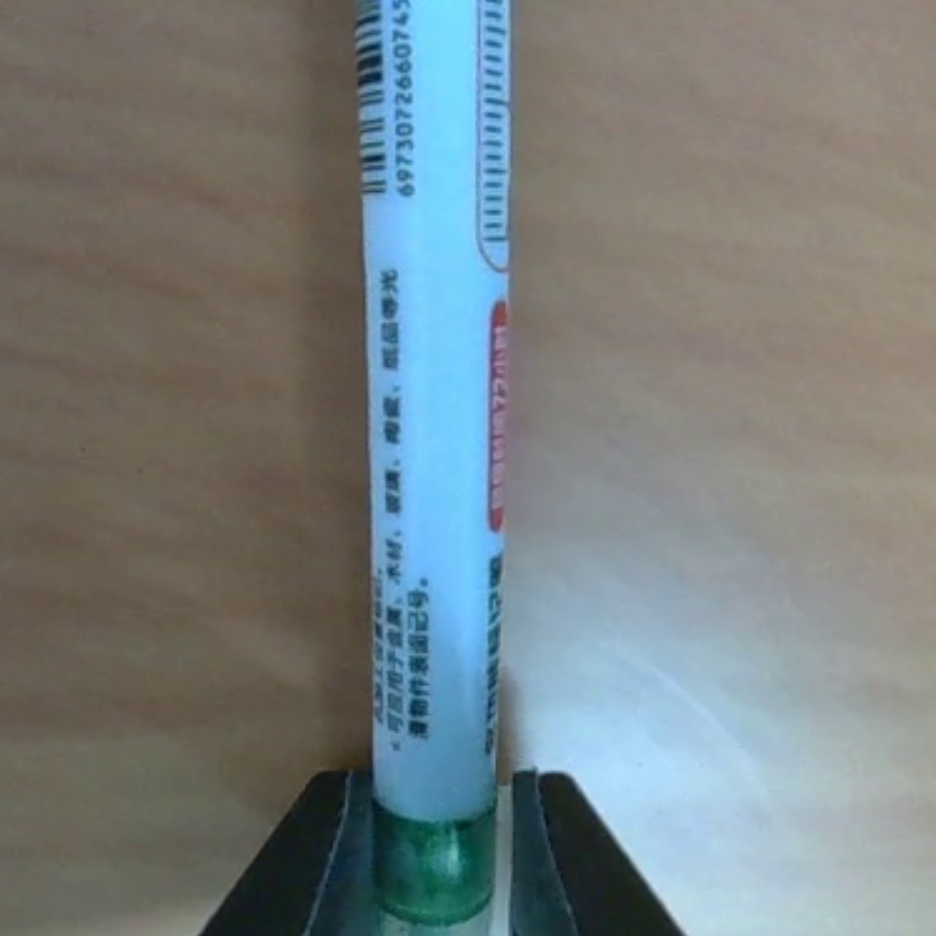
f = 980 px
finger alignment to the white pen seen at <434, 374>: 1 mm left, then 47 mm up
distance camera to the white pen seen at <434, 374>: 73 mm
